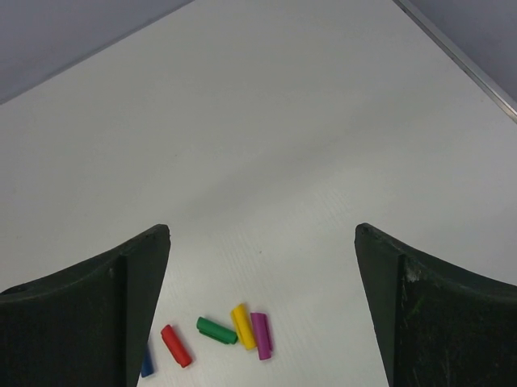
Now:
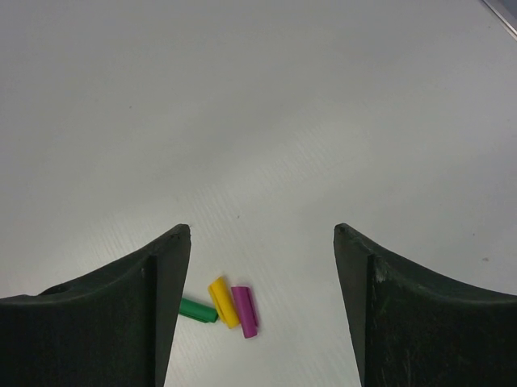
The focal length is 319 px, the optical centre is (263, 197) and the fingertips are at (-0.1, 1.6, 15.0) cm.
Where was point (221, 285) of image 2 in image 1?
[242, 310]
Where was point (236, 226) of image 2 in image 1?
[257, 260]
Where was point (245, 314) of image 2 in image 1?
[262, 338]
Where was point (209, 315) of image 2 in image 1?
[230, 337]
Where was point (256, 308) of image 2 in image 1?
[271, 333]
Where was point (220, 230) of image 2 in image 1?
[243, 262]
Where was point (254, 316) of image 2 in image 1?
[269, 340]
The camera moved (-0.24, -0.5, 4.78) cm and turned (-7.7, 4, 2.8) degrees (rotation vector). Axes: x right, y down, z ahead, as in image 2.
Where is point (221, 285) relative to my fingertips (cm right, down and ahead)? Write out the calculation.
In image 1: (242, 310)
Lens distortion: small
With the camera's turn undone = (242, 310) rotated by (7.7, -4, -2.8) degrees = (225, 266)
Parallax in y = 266 - 285 = -19 px
Pixels from centre = 266 - 197 = 69 px
Depth = (focal length * move down - pixels from centre * move ahead) / parallax = (319 * (-0.5) - 69 * 4.78) / (-19) = (-159.5 - 329.82) / (-19) = -489.32 / (-19) = 25.8 cm
Right of the camera = (x - centre x) * depth / focal length = (221 - 263) * 25.8 / 319 = -3.4 cm
Down from the camera = (y - centre y) * depth / focal length = (285 - 197) * 25.8 / 319 = 7.1 cm
From the fingertips = (right, down, depth) - fingertips = (-3.4, 7.1, 25.8) - (-0.1, 1.6, 15.0) = (-3.3, 5.5, 10.8) cm
Between the fingers? no
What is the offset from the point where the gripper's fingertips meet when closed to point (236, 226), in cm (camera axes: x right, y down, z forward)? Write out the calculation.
In image 1: (257, 260)
Lens distortion: small
With the camera's turn undone = (257, 260) rotated by (7.7, -4, -2.8) degrees = (237, 217)
Parallax in y = 217 - 226 = -9 px, too small to triangulate
Depth by eye ~ 28.0 cm
Right of the camera = (x - centre x) * depth / focal length = (236 - 263) * 28.0 / 319 = -2.4 cm
Down from the camera = (y - centre y) * depth / focal length = (226 - 197) * 28.0 / 319 = 2.5 cm
From the fingertips = (right, down, depth) - fingertips = (-2.4, 2.5, 28.0) - (-0.1, 1.6, 15.0) = (-2.3, 0.9, 13.0) cm
Between the fingers? no
